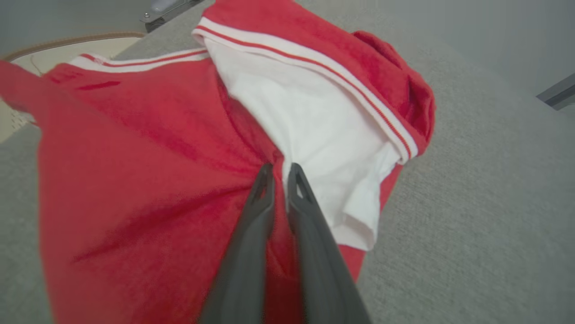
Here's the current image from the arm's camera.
measured depth of point <113, 113> ... 5 in
lens-to-point <217, 72> distance ... 5 in
point <512, 116>/point <395, 69> closer to camera ... point <395, 69>
distance from point <519, 294> to point <512, 116> ... 7 in
point <415, 110> range from camera ... 6 in
